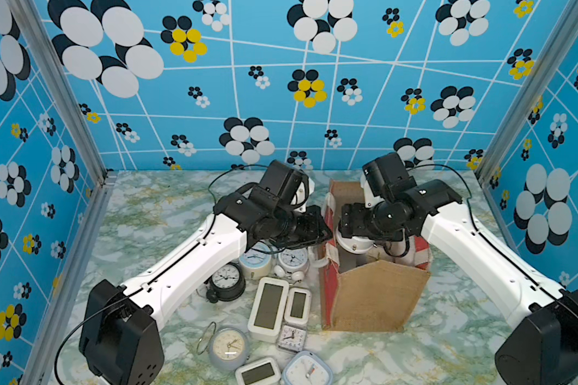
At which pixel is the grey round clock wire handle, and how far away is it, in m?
(227, 347), 0.847 m
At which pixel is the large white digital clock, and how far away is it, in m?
(266, 320), 0.891 m
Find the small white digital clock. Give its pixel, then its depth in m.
(297, 311), 0.916 m
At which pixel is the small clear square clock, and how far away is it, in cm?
(291, 338), 88.1 cm
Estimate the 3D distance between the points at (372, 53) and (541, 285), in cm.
69.3
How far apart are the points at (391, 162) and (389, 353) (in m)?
0.456
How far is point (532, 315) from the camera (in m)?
0.458
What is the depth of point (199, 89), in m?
1.053
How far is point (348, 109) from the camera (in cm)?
109.9
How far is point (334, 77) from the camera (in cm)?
103.4
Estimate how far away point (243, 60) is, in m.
0.993
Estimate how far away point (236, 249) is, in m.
0.571
